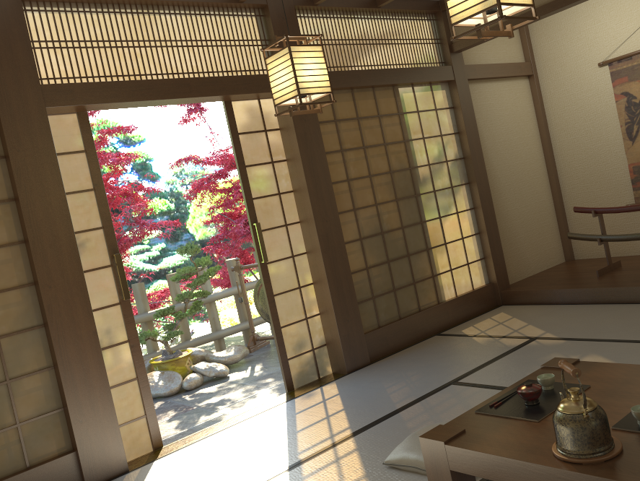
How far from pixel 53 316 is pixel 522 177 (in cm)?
494

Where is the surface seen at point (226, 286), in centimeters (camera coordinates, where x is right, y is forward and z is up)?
(-133, 908, -65)

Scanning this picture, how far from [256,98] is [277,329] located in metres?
1.77

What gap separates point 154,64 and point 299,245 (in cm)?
173

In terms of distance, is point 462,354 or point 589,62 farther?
point 589,62

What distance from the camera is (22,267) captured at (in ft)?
12.1

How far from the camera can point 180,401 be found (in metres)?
5.66

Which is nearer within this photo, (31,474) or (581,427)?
(581,427)

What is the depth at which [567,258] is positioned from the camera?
7102 millimetres

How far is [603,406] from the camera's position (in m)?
2.45

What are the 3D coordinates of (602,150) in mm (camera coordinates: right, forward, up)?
(2936, 6628, 933)

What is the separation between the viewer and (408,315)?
556 cm

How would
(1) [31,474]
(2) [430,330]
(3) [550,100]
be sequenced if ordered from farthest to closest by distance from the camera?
(3) [550,100], (2) [430,330], (1) [31,474]

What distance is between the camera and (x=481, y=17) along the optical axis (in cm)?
246

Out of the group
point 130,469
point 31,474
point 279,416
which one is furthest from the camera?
point 279,416

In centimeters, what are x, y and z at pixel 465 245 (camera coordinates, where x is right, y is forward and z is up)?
(140, 613, -5)

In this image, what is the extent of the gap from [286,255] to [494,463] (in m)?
2.93

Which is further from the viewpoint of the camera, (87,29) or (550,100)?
(550,100)

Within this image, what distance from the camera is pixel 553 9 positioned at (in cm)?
528

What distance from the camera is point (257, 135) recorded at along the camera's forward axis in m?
4.91

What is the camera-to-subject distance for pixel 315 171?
497 centimetres

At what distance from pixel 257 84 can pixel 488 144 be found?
280 cm

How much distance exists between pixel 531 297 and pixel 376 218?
175 cm
